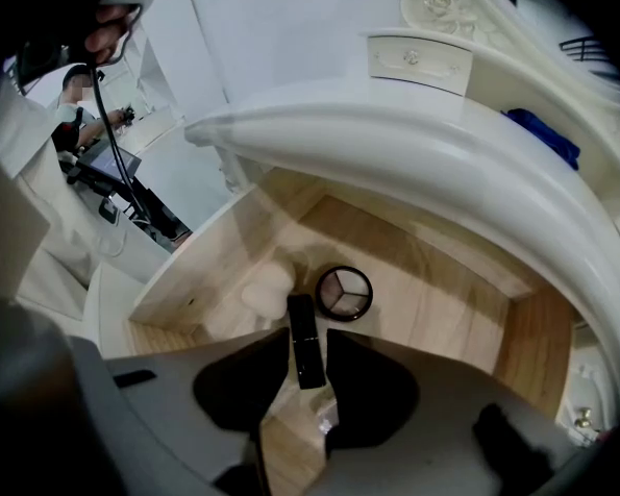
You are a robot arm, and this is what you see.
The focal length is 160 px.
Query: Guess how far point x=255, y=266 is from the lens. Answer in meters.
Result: 0.179 meters
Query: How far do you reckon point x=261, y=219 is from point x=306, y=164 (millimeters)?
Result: 100 millimeters
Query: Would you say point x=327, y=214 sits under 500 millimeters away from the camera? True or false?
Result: true
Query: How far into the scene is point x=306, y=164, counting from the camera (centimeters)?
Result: 6.9 centimeters
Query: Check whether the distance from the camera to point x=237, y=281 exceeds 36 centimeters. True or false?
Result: false
